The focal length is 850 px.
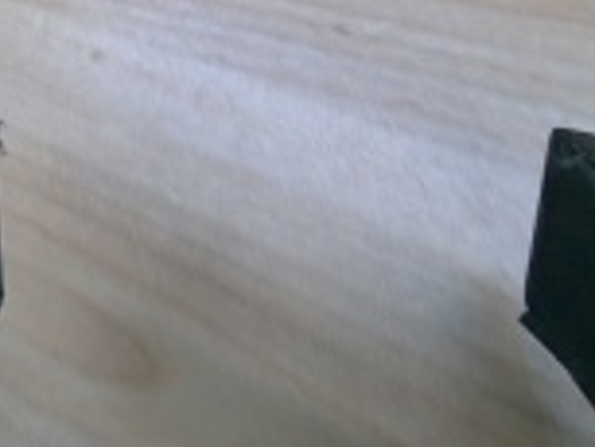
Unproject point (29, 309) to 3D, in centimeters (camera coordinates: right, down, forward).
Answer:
(-4.0, 1.3, 12.2)

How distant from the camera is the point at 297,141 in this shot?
0.425 feet

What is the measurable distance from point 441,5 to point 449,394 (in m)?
0.061

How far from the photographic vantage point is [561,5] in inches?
5.34

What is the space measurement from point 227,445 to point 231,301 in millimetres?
20

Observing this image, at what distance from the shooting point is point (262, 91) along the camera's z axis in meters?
0.133

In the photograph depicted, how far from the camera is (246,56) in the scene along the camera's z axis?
0.135 metres

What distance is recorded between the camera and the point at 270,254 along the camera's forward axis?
0.124 meters

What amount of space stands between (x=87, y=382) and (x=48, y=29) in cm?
6.0

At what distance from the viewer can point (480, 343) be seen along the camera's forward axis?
0.389ft

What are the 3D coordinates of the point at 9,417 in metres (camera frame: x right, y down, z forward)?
(-0.040, 0.027, 0.117)

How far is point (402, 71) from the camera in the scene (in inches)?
5.22

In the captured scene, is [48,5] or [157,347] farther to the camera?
[48,5]

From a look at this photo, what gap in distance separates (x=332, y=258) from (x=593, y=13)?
5.7 cm

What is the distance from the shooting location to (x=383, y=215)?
125 millimetres

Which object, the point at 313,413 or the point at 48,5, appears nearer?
the point at 313,413

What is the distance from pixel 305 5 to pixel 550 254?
58 millimetres

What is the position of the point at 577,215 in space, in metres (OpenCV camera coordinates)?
(0.029, -0.001, 0.092)

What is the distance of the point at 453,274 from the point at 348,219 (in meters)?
0.016

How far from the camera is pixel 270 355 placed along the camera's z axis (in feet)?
0.390
